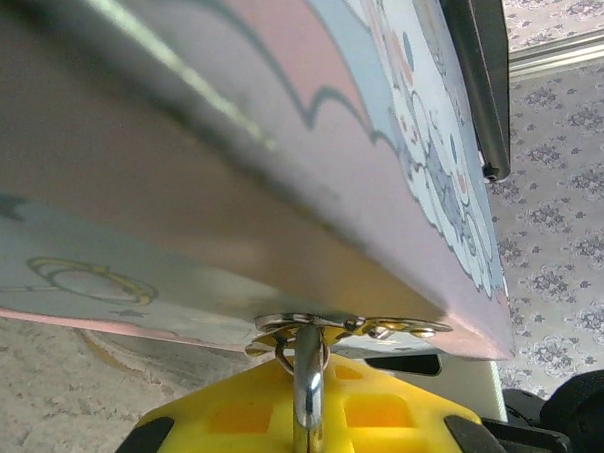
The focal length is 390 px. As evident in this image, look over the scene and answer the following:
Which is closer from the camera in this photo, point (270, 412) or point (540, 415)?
point (270, 412)

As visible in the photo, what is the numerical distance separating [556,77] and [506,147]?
0.46 m

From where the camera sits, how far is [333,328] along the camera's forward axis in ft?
0.24

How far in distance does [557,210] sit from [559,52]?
292mm

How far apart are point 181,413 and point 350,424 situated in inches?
1.19

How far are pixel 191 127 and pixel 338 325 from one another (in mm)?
50

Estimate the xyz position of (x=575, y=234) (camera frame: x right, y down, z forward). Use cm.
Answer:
(45.4, 1.3, 64.6)

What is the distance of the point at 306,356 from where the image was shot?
0.205 feet

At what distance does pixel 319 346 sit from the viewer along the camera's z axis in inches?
2.56

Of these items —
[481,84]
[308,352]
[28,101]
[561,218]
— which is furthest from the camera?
[561,218]

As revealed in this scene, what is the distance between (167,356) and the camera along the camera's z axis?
12.7 centimetres

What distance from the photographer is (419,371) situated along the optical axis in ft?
0.59

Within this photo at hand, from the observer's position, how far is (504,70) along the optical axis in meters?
0.45

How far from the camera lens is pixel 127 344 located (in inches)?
4.55

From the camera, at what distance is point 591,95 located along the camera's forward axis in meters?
0.69

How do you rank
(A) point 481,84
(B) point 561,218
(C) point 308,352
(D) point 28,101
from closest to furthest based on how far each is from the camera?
1. (D) point 28,101
2. (C) point 308,352
3. (A) point 481,84
4. (B) point 561,218

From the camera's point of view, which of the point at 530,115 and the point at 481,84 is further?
the point at 530,115

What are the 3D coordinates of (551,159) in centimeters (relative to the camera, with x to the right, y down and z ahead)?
(44.5, -11.9, 69.5)

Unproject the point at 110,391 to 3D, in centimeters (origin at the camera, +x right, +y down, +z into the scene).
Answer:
(-5.5, 4.7, 11.0)

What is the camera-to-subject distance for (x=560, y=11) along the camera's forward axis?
0.64 metres

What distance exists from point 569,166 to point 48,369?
2.614 ft

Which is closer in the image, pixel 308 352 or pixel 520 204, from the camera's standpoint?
pixel 308 352

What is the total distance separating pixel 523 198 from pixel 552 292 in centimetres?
17.1
